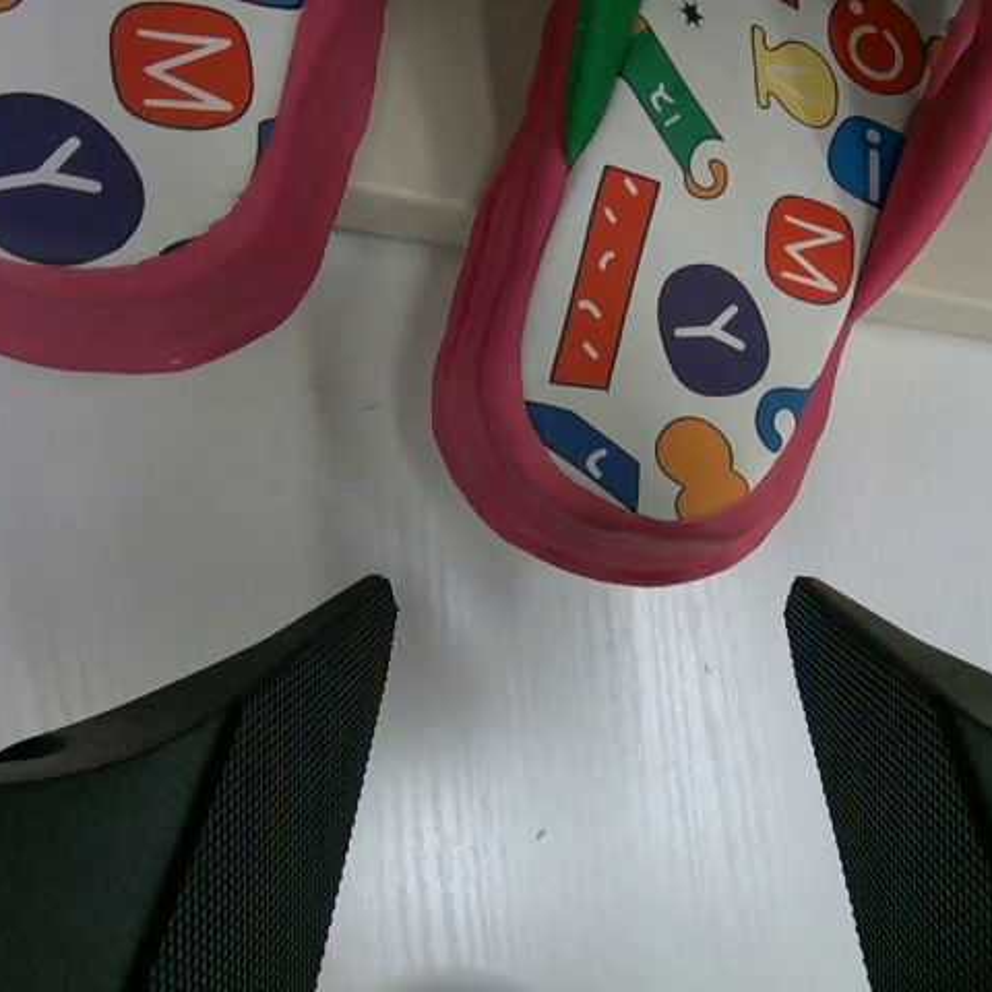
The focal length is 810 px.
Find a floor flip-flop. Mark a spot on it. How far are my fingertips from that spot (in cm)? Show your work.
Where the fingertips would meet: pixel (589, 600), depth: about 14.9 cm
Floor flip-flop: pixel (726, 170), depth: about 16.2 cm
Forward = object depth - fingertip depth = 16.2 - 14.9 = 1.3 cm
Right of the fingertips: about 2.7 cm
Down from the fingertips: about -8.4 cm
Distance = sqrt(forward^2 + right^2 + down^2) = sqrt(1.3^2 + 2.7^2 + (-8.4)^2) = 8.9 cm
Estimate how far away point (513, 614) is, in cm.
21.0
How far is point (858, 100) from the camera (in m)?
0.175
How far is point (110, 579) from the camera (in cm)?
18.0
